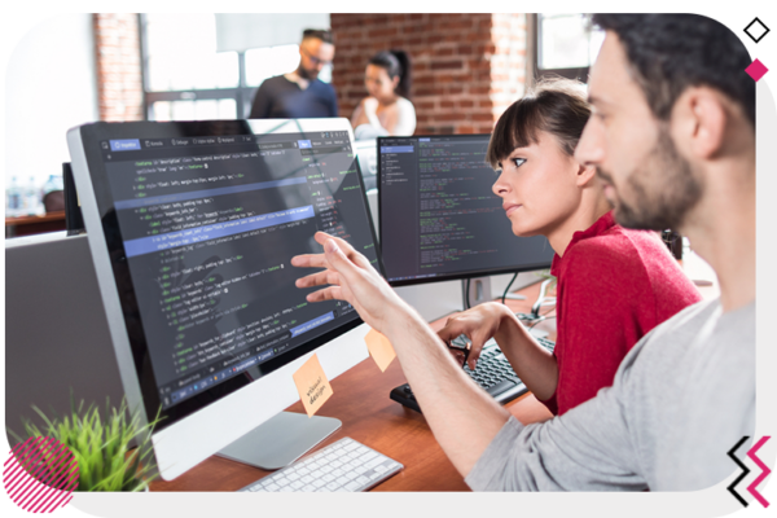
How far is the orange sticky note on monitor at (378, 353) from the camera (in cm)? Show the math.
Endpoints: (369, 331), (390, 364)
Physical size ~ 6.7 cm
Size in the image = sqrt((390 - 369)**2 + (364 - 331)**2) = 39 px
Focal length ~ 610 px
Depth = focal length * physical size / size in the image = 610 * 6.7 / 39 = 104.8 cm
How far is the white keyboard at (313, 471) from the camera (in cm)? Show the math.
Endpoints: (238, 490), (403, 466)
Physical size ~ 22.0 cm
Size in the image = sqrt((403 - 238)**2 + (490 - 466)**2) = 167 px
Depth = focal length * physical size / size in the image = 610 * 22.0 / 167 = 80.4 cm
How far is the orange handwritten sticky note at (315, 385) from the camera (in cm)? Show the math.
Endpoints: (314, 353), (309, 417)
Physical size ~ 9.3 cm
Size in the image = sqrt((314 - 309)**2 + (417 - 353)**2) = 64 px
Depth = focal length * physical size / size in the image = 610 * 9.3 / 64 = 88.6 cm
